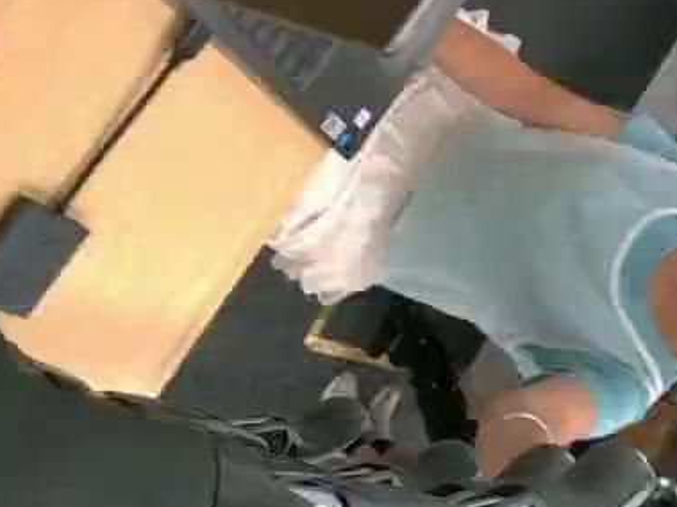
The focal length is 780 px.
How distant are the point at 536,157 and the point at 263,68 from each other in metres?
0.47

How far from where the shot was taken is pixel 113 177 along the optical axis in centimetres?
51.0

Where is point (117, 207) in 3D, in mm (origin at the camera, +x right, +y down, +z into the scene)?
(-139, -29, 525)

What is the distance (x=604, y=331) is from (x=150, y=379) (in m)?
0.49

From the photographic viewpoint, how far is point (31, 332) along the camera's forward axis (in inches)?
20.90

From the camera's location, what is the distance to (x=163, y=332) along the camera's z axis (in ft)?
2.05

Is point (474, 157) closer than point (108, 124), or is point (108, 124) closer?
point (108, 124)

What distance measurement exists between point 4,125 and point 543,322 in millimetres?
639

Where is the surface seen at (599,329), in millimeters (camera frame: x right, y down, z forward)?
(299, 87, 852)

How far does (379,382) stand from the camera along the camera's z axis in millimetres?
2419

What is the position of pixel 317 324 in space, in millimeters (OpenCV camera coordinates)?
(-49, 186, 2070)

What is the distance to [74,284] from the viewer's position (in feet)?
1.76

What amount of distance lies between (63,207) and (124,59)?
0.10 m

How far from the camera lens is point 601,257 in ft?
2.76

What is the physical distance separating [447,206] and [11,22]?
608 millimetres

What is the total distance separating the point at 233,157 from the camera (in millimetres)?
576

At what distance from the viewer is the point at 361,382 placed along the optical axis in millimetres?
2386

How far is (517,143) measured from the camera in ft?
3.01

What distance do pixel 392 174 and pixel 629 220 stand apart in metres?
0.29
